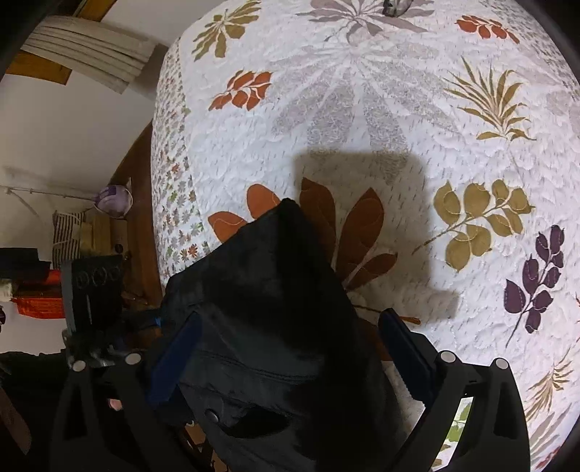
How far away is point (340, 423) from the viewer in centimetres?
10.6

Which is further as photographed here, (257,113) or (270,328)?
(257,113)

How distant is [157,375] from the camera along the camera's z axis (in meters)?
0.06

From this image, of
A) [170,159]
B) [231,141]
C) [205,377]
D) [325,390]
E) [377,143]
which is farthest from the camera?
[170,159]

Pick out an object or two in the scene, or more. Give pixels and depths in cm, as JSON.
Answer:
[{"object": "floor", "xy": [140, 248], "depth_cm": 114.6}]

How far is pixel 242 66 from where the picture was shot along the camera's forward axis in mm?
187

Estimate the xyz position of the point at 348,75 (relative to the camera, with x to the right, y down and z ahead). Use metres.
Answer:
(0.050, -0.145, 0.143)

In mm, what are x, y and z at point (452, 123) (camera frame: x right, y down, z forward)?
(121, -92, 114)

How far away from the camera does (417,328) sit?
127 mm

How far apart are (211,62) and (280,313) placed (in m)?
0.32

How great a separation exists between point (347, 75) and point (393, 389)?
253 mm

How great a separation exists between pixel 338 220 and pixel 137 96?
1285mm

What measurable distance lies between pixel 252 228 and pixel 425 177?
120 millimetres

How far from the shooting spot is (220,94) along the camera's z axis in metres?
0.20

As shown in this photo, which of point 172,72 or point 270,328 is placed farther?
point 172,72

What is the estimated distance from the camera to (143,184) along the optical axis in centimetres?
117.9

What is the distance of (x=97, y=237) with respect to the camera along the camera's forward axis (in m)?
1.01

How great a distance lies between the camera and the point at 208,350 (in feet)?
0.52
